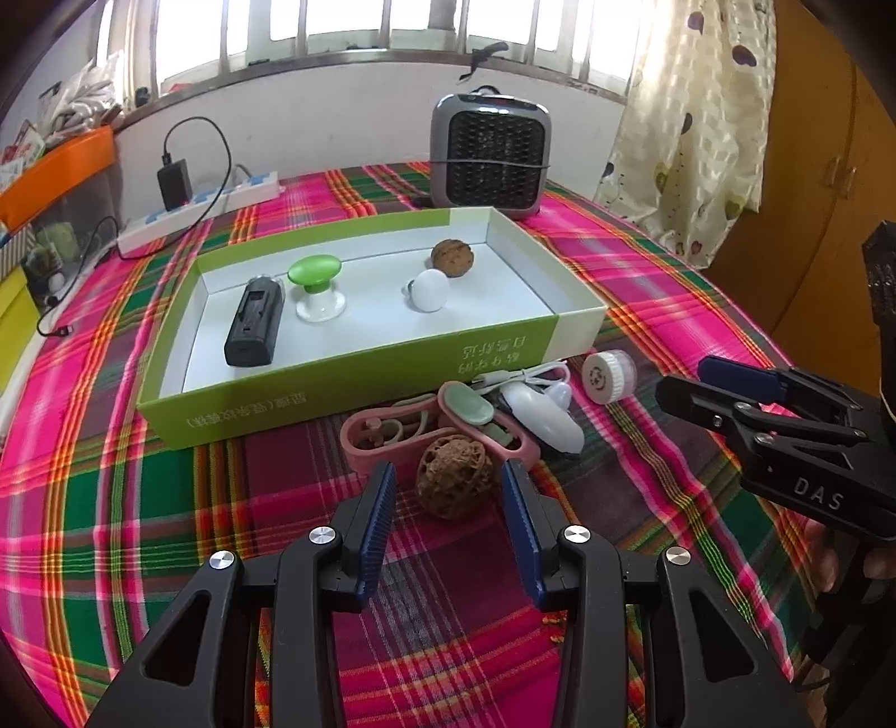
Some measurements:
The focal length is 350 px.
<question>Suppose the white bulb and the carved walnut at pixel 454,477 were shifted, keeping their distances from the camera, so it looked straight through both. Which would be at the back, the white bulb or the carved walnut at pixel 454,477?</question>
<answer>the white bulb</answer>
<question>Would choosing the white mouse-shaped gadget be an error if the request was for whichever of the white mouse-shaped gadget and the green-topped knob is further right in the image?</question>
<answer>no</answer>
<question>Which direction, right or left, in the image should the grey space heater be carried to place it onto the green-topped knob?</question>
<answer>left</answer>
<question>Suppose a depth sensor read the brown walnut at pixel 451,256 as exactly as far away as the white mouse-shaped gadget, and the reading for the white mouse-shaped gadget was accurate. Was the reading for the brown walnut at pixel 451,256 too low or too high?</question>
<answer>too low</answer>
